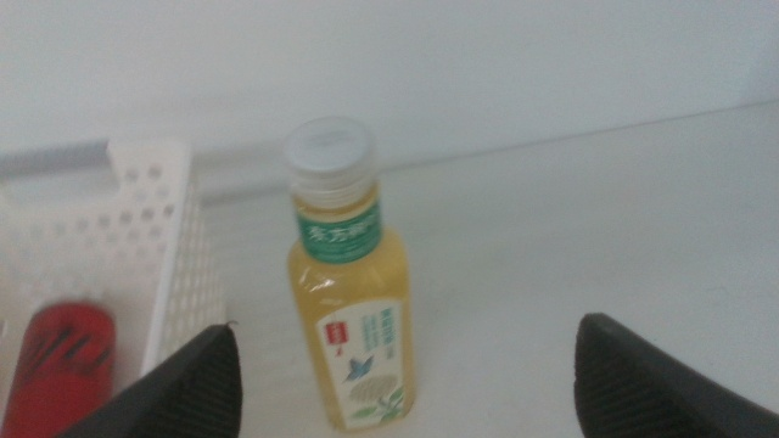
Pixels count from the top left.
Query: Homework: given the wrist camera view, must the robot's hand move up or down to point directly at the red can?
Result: down
